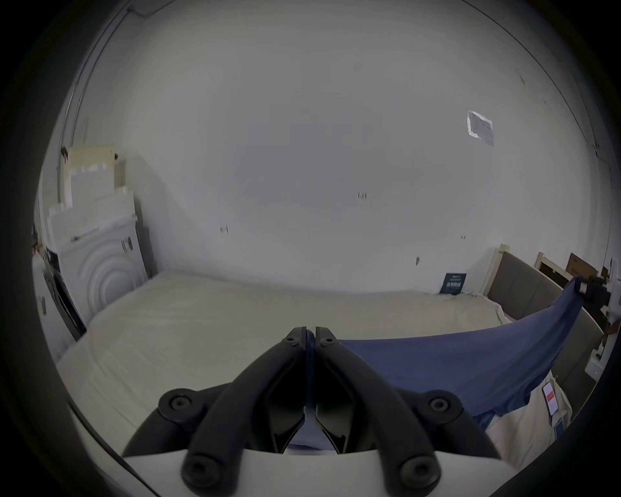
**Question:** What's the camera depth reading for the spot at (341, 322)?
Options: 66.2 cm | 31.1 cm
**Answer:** 66.2 cm

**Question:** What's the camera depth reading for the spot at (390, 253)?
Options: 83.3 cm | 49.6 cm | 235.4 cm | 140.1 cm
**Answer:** 83.3 cm

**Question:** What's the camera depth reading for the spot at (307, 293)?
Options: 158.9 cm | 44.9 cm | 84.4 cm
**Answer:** 84.4 cm

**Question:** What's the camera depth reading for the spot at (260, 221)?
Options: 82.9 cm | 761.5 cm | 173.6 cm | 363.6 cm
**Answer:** 82.9 cm

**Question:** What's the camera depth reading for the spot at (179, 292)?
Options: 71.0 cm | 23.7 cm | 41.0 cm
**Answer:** 71.0 cm

